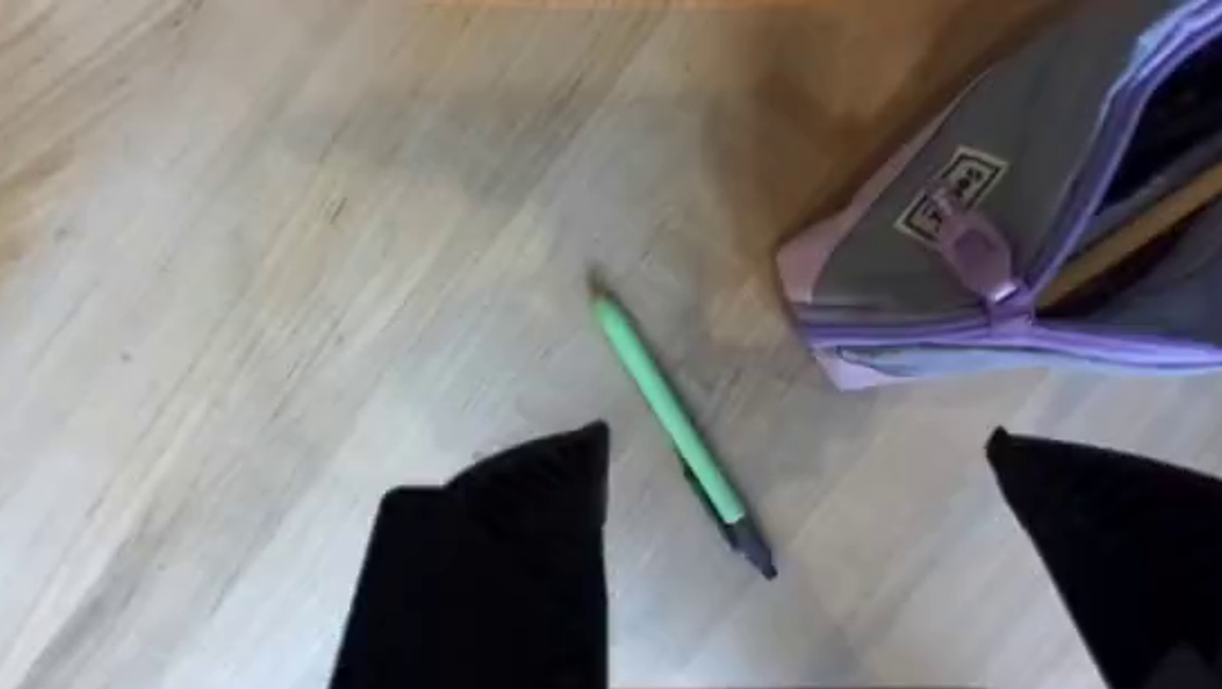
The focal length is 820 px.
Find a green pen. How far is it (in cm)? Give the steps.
Location: (680, 434)
Edges: (589, 284), (771, 578)
Span in the image = sqrt((771 - 589)**2 + (578 - 284)**2) = 346 px
Real span ~ 15.2 cm
Depth = focal length * real span / span in the image = 820 * 15.2 / 346 = 36.0 cm
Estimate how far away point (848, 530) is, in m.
0.372
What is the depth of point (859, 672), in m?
0.387
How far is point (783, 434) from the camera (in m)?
0.359
